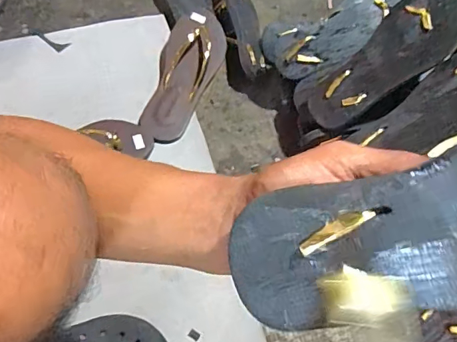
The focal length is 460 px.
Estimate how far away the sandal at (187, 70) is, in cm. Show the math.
Edges: (212, 13), (153, 143)
True size: about 23.8 cm
Size in pixels = sqrt((212 - 153)^2 + (143 - 13)^2) = 143 px
Distance from the camera = focal length * true size / size in pixels = 460 * 23.8 / 143 = 76.6 cm
